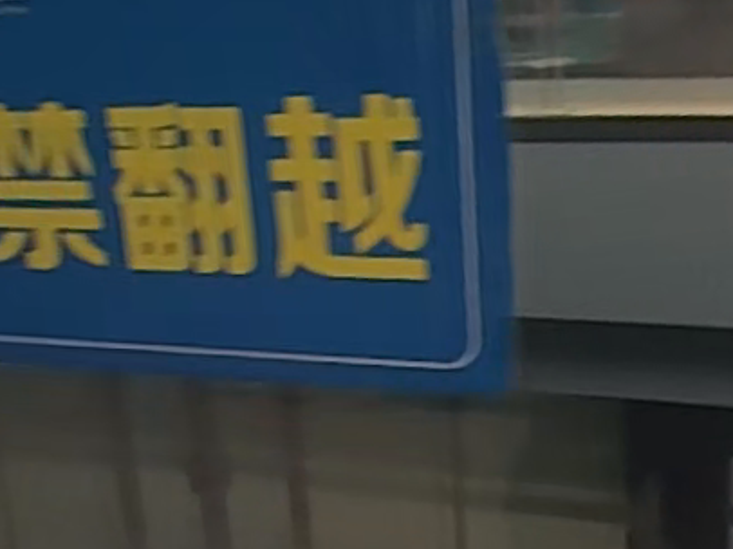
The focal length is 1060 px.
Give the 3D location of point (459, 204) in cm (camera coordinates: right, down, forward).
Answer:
(3.0, -2.2, 33.9)

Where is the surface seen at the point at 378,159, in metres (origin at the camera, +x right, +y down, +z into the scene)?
(0.004, -0.037, 0.344)

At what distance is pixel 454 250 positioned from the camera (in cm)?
34.5

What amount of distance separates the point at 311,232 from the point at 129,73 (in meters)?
0.084

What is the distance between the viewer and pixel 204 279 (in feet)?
1.254

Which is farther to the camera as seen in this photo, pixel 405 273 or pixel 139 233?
pixel 139 233

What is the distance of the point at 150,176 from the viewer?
14.78 inches

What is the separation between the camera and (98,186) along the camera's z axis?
38.4 cm

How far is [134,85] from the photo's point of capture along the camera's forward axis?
0.367 metres

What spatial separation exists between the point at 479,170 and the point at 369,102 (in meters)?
0.041

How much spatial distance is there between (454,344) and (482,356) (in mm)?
11

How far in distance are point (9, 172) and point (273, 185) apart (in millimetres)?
108

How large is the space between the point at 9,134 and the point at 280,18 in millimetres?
119

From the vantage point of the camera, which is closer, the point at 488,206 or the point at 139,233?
the point at 488,206

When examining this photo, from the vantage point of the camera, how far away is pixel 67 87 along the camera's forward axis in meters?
0.378

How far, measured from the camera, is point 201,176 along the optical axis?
368 mm

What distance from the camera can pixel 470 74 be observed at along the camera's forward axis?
12.83 inches

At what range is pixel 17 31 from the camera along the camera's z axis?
37.7 cm

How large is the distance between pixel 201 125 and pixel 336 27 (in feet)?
0.200

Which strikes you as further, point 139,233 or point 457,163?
point 139,233

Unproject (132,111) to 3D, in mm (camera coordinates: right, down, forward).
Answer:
(-81, -56, 368)
